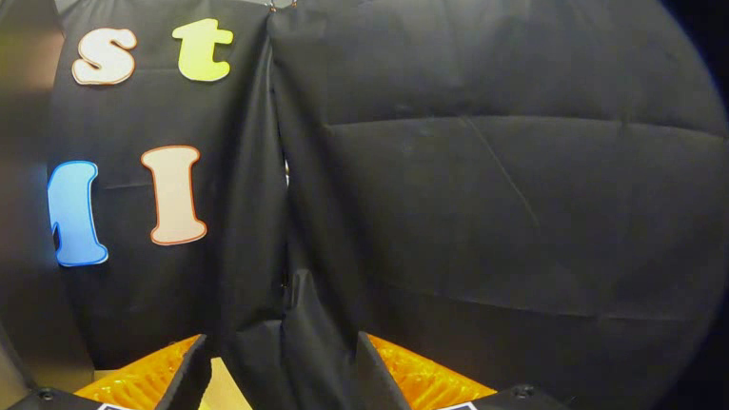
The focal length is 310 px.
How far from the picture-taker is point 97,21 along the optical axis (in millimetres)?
438

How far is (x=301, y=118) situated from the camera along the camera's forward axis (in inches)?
28.41

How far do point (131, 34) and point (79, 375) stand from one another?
0.948 metres

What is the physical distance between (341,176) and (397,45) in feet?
1.143

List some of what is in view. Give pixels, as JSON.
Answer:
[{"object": "tall grey panel", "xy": [7, 177]}]

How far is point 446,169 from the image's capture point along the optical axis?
521mm

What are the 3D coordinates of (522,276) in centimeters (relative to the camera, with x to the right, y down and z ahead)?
(26.4, 12.3, 43.7)

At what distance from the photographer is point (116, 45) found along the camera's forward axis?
19.80 inches

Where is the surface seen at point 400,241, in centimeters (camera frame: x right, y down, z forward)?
(6.9, 7.5, 57.0)

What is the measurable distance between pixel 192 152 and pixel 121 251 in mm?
349

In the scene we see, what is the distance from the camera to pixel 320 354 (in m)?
0.700

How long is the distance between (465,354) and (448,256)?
0.690ft

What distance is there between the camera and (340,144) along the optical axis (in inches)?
25.36

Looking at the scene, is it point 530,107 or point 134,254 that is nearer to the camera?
point 530,107

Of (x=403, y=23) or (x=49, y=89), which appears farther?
(x=403, y=23)

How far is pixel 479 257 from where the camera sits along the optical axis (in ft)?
1.585

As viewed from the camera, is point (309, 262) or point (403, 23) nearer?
point (403, 23)

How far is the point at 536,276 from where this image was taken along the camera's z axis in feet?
1.390
